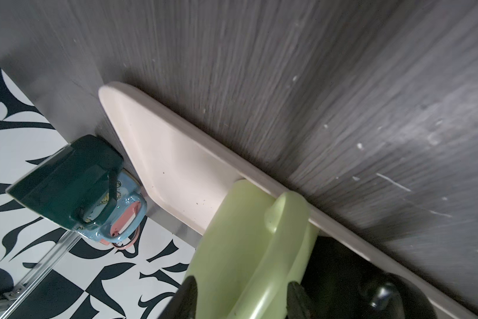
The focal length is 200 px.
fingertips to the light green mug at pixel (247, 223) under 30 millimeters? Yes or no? No
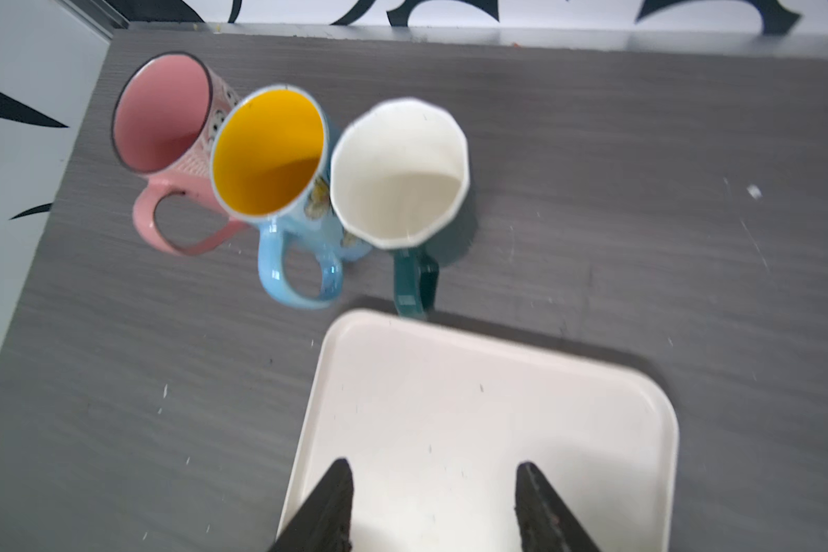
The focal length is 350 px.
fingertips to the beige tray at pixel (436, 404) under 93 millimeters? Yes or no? No
